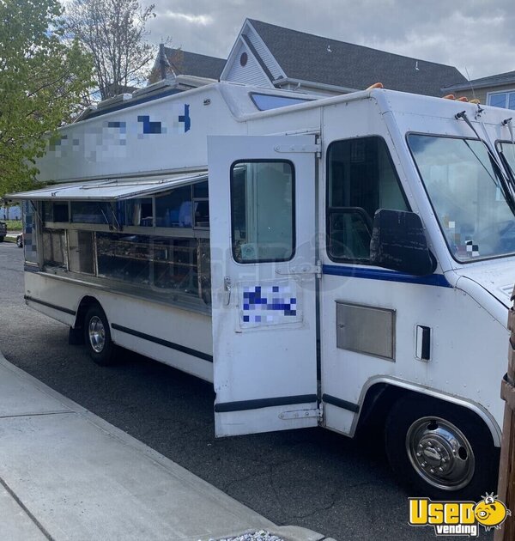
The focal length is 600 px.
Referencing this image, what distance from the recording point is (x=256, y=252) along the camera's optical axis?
4.11 meters

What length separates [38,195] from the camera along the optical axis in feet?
22.1

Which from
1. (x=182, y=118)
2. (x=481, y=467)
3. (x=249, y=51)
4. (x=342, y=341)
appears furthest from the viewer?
(x=249, y=51)

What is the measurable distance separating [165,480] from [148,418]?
5.00ft

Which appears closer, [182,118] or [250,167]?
[250,167]

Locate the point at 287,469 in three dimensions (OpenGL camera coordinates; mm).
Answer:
(220, -1437, -4312)

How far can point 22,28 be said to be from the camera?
290 inches

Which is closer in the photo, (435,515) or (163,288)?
(435,515)

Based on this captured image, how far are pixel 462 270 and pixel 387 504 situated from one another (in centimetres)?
157

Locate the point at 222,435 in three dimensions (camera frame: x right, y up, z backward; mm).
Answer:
(-236, -1122, -4051)

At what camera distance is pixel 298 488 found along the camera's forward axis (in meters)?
4.02

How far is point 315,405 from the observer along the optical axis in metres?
4.16

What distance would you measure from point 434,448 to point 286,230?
5.55 feet

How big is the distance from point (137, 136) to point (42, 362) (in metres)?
3.10

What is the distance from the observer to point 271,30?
21891 mm

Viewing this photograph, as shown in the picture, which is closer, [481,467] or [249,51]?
[481,467]

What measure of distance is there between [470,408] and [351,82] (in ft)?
66.4

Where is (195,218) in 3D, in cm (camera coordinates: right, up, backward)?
(-55, 46, -525)

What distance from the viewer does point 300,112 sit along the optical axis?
419 cm

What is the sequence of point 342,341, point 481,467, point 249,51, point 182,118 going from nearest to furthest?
point 481,467
point 342,341
point 182,118
point 249,51

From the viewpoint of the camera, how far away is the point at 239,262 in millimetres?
4051

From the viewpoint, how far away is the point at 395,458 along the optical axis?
3.78 m

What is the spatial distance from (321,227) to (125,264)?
316cm
